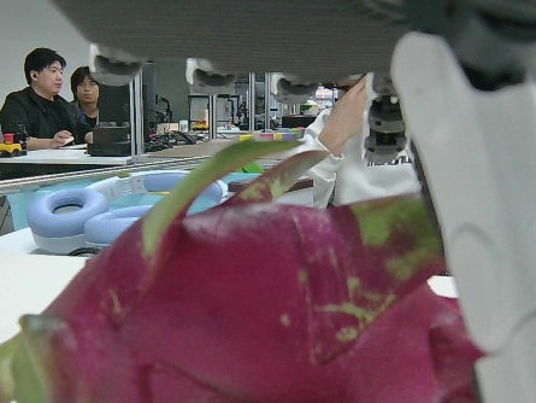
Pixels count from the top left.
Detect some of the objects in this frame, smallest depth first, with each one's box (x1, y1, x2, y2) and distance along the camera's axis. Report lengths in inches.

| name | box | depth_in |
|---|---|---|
| blue ring-shaped object | [84, 205, 153, 246] | 19.6 |
| blue ring-shaped object | [28, 188, 108, 238] | 21.3 |

